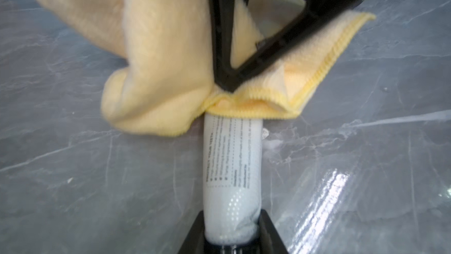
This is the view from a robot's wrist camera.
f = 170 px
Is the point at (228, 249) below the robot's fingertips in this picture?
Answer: Yes.
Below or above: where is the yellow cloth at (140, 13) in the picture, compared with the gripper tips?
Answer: Above.
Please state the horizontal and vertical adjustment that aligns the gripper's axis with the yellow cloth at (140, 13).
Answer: 1.4in left, then 3.7in up.
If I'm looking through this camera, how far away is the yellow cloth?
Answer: Approx. 2.6in.
